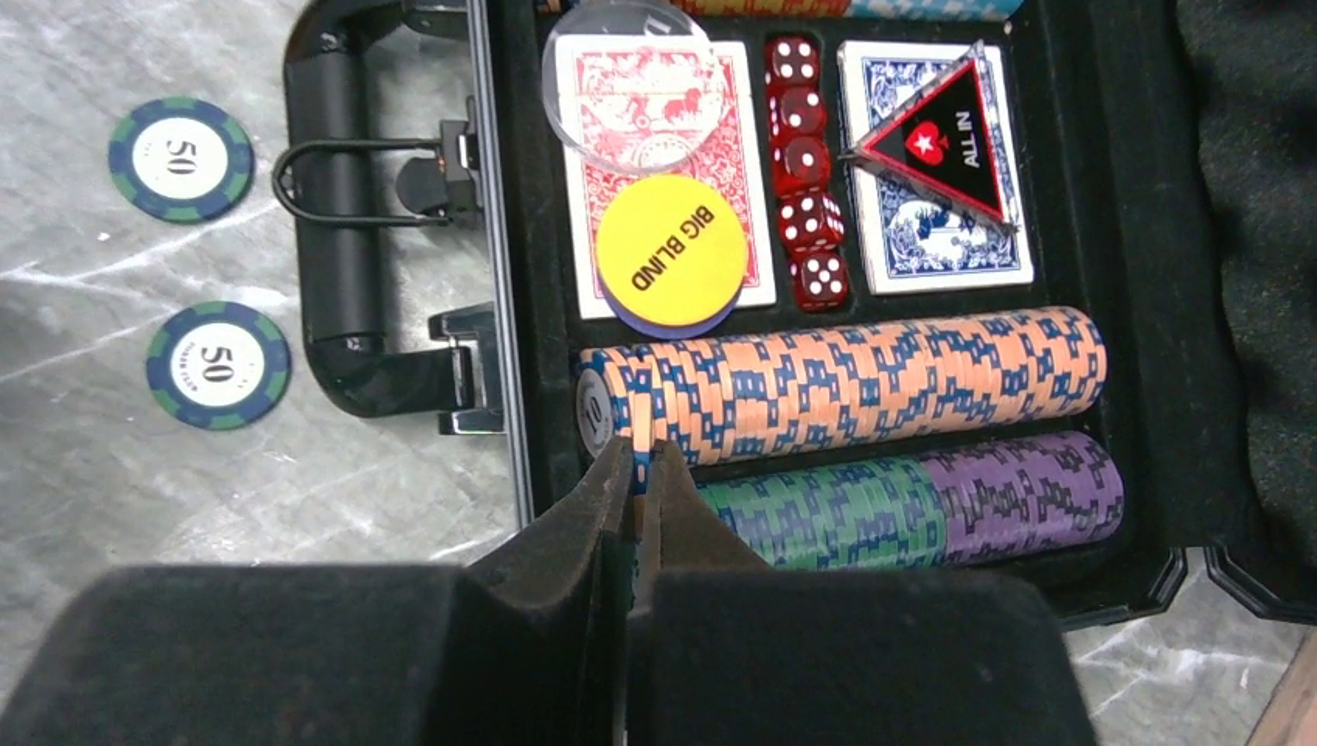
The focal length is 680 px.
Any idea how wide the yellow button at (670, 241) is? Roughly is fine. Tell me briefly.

Best guess: 47 millimetres.

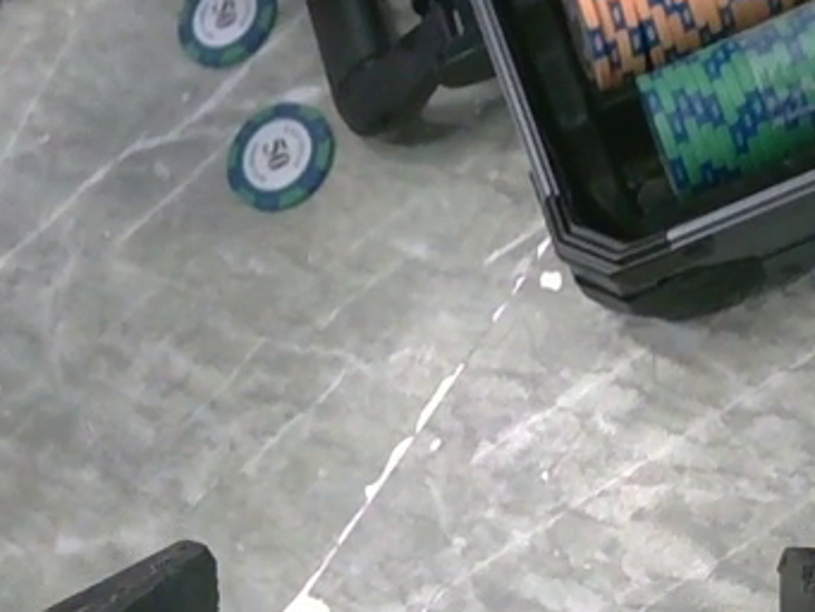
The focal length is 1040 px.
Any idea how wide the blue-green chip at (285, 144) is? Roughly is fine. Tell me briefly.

Best guess: 39 millimetres.

